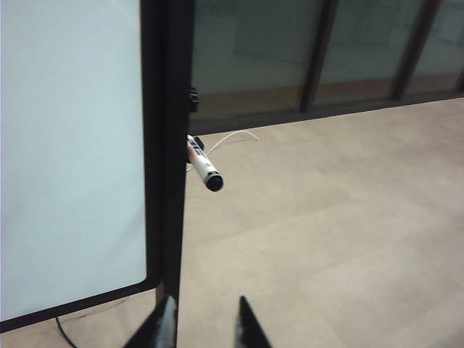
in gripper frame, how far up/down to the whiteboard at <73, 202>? 9.3 centimeters down
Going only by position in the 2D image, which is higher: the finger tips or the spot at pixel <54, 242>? The spot at pixel <54, 242>
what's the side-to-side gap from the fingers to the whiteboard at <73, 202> 13.8 centimeters left
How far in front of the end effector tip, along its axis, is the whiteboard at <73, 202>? About 17.0 centimeters
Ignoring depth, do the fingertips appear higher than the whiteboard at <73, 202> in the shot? No
